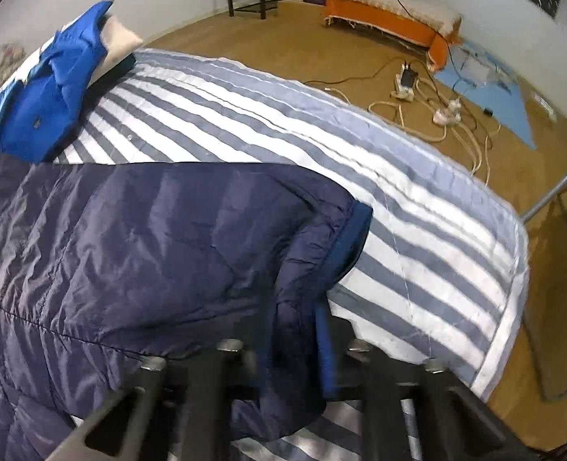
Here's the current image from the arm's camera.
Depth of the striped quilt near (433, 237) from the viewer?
The striped quilt near (433, 237) sits about 6.8 inches away.
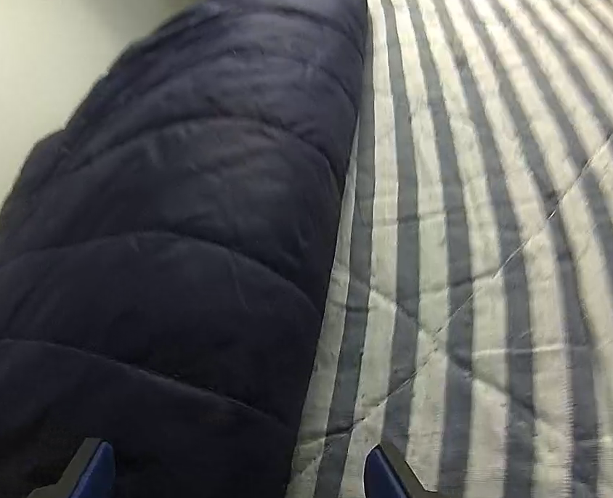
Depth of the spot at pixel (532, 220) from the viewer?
The spot at pixel (532, 220) sits about 5.5 inches away.
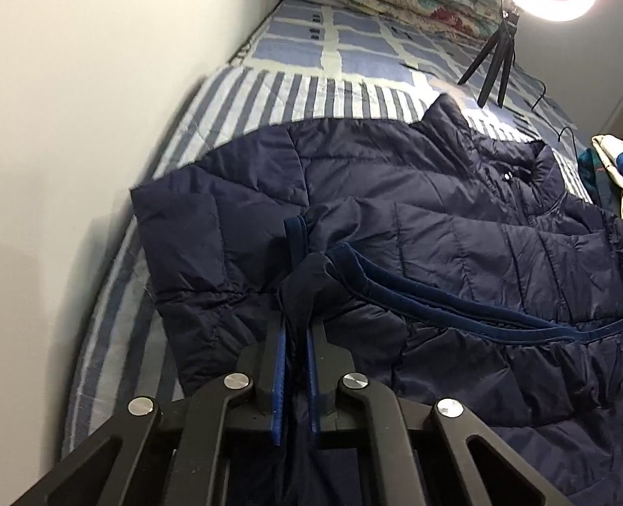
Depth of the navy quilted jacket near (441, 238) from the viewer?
The navy quilted jacket near (441, 238) sits about 7.8 inches away.
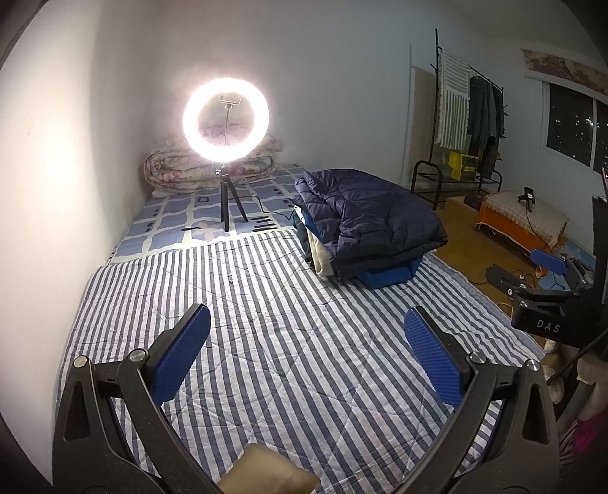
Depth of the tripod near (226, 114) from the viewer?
The tripod near (226, 114) sits about 24.5 inches away.
